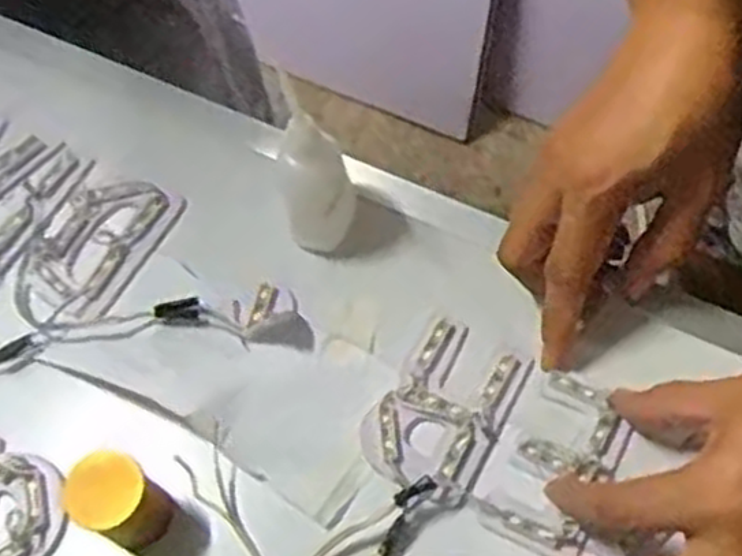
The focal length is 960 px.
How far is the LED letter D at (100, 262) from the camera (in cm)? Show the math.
Edge pixels: (143, 181), (33, 326)
True size ≈ 9.4 cm
Apparent size = √((143 - 33)² + (326 - 181)²) = 182 px
Distance = focal length × true size / apparent size = 960 × 9.4 / 182 = 49.6 cm
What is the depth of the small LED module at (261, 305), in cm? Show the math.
Edge pixels: (264, 282), (249, 328)
True size ≈ 2.4 cm
Apparent size = √((264 - 249)² + (328 - 282)²) = 48 px
Distance = focal length × true size / apparent size = 960 × 2.4 / 48 = 48.0 cm
